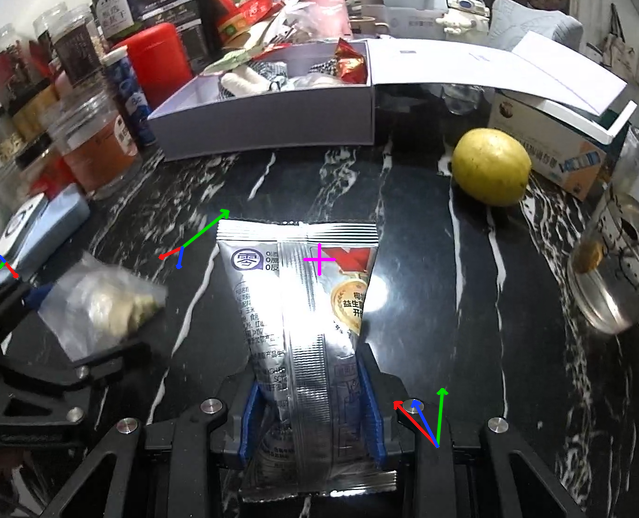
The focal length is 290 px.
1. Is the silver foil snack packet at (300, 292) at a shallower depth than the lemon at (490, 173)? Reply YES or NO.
YES.
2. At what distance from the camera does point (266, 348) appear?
87 millimeters from the camera.
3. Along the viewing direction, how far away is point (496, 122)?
212 millimeters from the camera.
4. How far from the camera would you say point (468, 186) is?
Depth: 175 millimeters.
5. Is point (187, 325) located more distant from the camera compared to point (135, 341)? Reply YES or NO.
YES.
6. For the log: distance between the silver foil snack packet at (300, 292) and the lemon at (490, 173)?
approx 146 millimeters
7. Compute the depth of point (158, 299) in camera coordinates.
Estimated at 168 millimeters.
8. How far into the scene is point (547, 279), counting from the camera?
About 146 millimeters.
